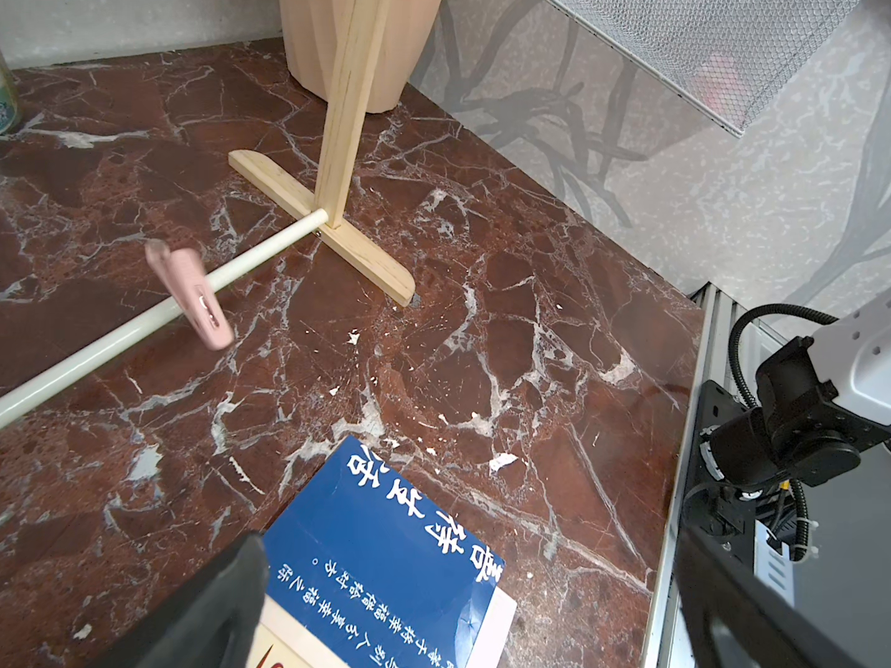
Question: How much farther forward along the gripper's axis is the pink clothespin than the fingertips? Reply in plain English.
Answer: Approx. 18.3 cm.

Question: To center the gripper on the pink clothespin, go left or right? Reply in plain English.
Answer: My answer: left.

